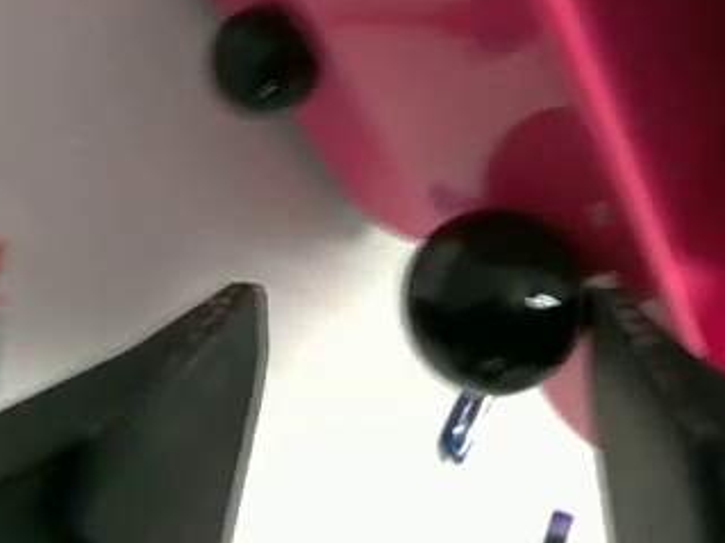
- Which side edge, left or right, could the black round knob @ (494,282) reach only after the longer sideways trip?
- Left.
- Which vertical line of a 3x3 composition grid lies closer to the black round knob: right or left?
- Right.
